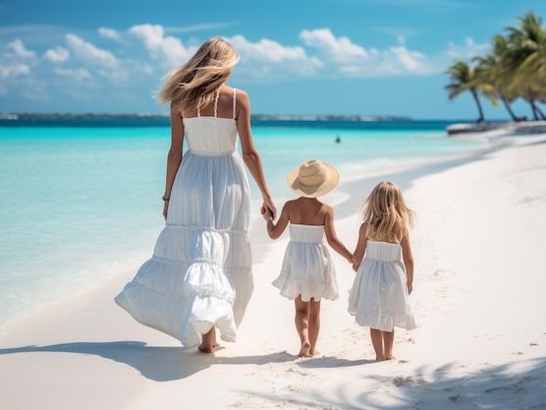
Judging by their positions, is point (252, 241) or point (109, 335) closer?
point (109, 335)

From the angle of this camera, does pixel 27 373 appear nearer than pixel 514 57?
Yes

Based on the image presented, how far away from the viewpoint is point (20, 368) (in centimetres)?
426

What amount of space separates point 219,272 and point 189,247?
26 centimetres

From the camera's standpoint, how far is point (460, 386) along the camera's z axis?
346cm

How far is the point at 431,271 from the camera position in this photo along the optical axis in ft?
21.2

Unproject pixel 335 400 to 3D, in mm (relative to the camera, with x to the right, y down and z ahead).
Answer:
(327, 1025, 3464)

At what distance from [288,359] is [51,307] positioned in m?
2.83

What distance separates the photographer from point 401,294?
4.17 m

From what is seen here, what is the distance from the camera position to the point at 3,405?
3.62 metres

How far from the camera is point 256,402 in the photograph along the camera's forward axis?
11.4 ft

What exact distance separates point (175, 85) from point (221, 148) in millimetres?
507

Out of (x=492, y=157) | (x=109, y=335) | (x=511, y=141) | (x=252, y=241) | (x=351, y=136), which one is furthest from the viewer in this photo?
(x=351, y=136)

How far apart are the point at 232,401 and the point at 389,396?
2.72ft

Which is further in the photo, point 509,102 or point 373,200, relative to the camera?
point 509,102

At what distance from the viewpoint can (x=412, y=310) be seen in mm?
5286

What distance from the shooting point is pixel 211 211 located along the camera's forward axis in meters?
4.27

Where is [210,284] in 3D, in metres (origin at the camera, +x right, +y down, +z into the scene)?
(-0.39, 0.49, 4.09)

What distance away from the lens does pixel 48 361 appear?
439 cm

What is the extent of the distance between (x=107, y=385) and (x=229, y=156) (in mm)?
1617

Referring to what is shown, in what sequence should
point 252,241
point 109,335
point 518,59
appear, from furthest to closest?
point 518,59 > point 252,241 > point 109,335

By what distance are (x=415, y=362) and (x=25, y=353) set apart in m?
2.67

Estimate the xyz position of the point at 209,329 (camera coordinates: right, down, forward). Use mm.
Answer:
(-393, 774, 4103)
